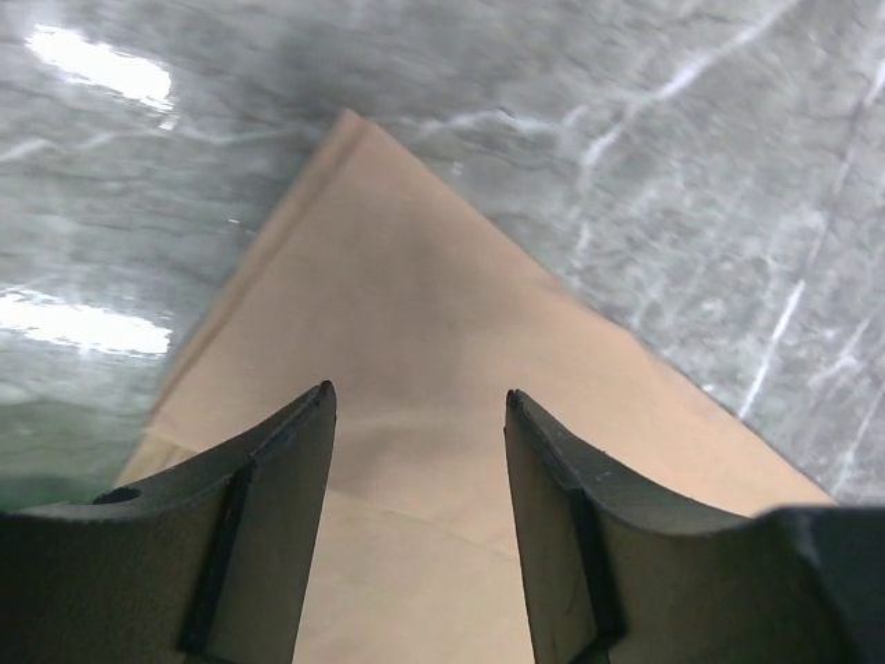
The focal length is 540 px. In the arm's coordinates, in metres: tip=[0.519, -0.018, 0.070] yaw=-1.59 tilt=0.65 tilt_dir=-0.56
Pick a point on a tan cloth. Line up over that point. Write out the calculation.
Tan cloth: pixel (376, 287)
Going straight down, the gripper lands at: (373, 341)
Error right in the picture ≈ 0.003 m
Error up in the picture ≈ 0.020 m
Picture right, in the arm's axes = (cos(yaw), sin(yaw)) = (cos(-1.59), sin(-1.59)) = (-0.019, -1.000)
Picture up, in the arm's axes = (-sin(yaw), cos(yaw)) = (1.000, -0.019)
Move = error right · picture right + error up · picture up = 0.003 · (-0.019, -1.000) + 0.020 · (1.000, -0.019) = (0.020, -0.003) m
Goal = tip + move = (0.519, -0.018) + (0.020, -0.003) = (0.539, -0.021) m
Length of the move = √(0.020² + (-0.003)²) = 0.02022 m
Lined up before moving (within 0.02 m)? 0.02022 ≥ 0.02, so no
